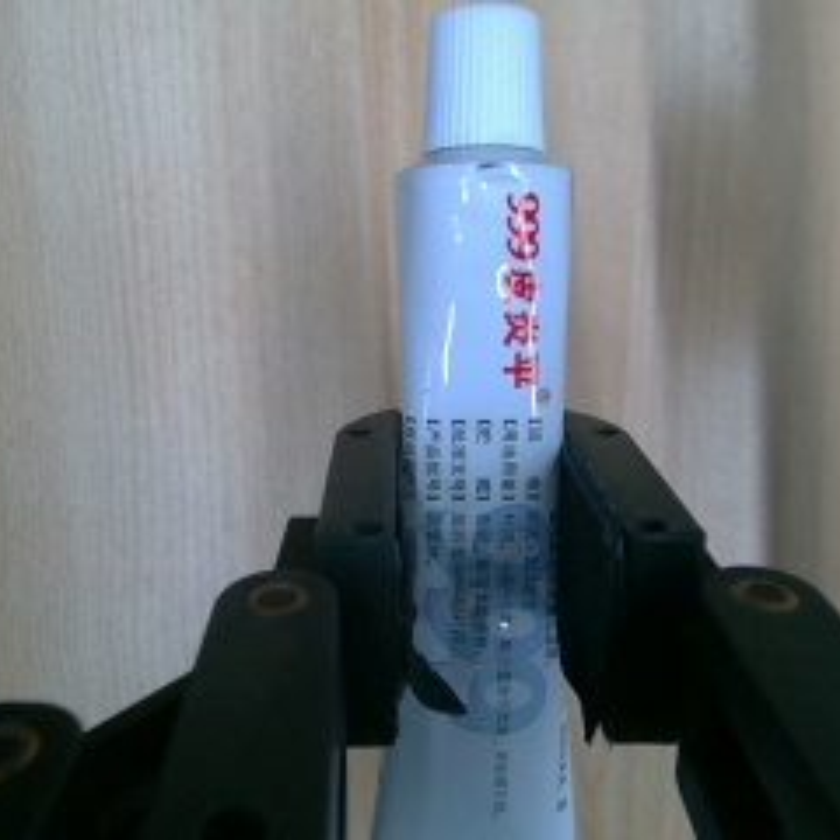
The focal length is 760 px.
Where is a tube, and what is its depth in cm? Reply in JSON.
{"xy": [474, 775], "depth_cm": 9.0}
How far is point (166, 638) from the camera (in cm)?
14.9
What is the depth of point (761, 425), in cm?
14.8
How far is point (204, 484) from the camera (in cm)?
14.6
